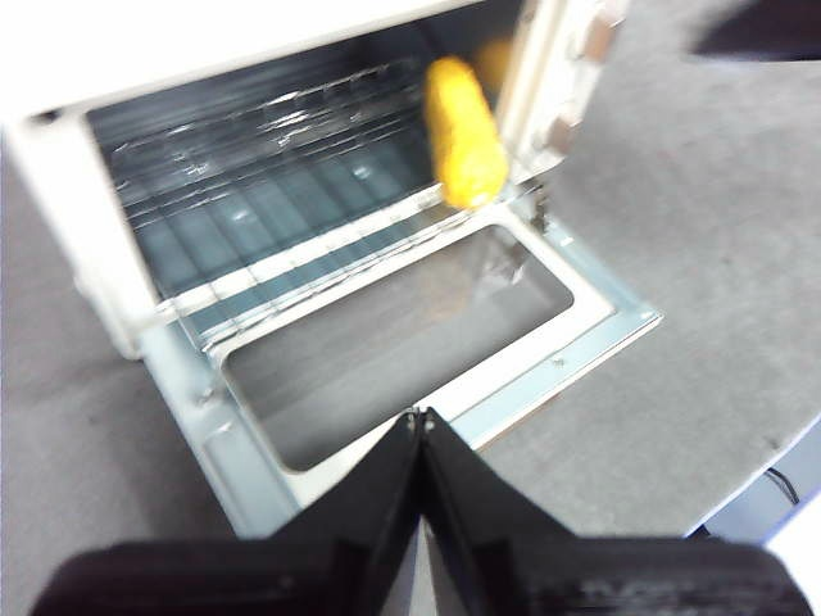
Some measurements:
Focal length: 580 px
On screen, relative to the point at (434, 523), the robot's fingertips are higher.
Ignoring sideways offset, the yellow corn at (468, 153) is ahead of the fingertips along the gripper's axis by 29.2 centimeters.
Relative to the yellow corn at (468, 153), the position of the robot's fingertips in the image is lower.
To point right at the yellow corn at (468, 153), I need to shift 3.1 centimeters right and 3.2 centimeters up.
